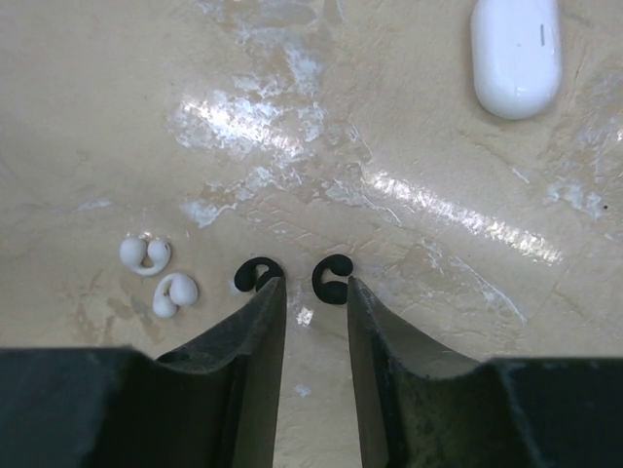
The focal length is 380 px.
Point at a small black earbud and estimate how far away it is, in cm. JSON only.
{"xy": [332, 292], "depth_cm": 20.6}
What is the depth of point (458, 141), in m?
0.202
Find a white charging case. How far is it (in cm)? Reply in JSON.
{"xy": [516, 33], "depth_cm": 17.7}
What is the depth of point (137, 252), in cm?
21.7
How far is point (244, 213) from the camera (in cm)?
21.9
